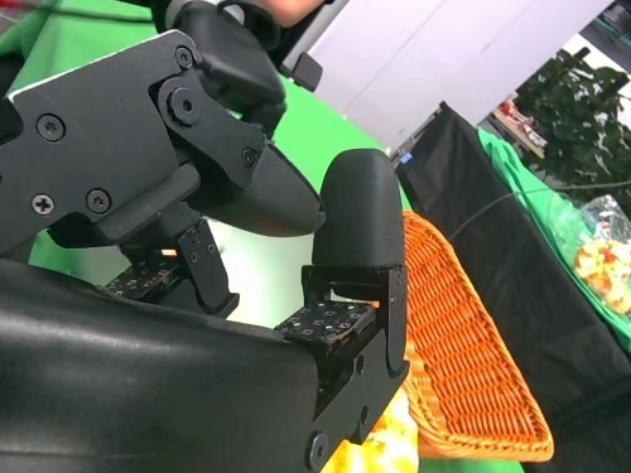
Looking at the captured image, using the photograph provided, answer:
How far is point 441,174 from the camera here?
4.007 ft

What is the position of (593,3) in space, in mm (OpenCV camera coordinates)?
(1360, -1141, 2387)

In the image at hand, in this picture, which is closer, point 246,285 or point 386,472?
point 386,472

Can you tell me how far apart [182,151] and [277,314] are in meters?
0.331

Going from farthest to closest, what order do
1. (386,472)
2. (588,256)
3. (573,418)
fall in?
(588,256), (573,418), (386,472)

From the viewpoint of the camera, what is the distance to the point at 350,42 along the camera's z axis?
7.620ft

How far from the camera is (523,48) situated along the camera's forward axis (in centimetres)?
248.0

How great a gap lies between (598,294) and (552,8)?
198.0 centimetres

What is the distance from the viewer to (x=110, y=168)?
0.260ft

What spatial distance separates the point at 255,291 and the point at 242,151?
0.321 metres

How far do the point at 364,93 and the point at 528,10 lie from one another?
2.848 feet

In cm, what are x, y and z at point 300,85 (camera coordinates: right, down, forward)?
(-3.1, -32.4, 106.0)

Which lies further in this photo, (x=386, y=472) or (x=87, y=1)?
(x=87, y=1)

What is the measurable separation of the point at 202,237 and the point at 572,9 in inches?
111.06

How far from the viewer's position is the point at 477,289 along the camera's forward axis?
104.0 centimetres

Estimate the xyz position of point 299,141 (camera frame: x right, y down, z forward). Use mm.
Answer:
(-23, -137, 720)

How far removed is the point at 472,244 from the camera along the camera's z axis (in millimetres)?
1092

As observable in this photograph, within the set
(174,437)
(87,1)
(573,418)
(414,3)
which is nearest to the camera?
(174,437)

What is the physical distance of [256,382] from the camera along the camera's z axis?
77 millimetres

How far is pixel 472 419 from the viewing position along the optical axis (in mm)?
460

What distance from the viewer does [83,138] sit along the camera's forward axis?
76 mm

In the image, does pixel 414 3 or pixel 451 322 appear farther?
pixel 414 3

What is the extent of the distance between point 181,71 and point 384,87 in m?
2.552
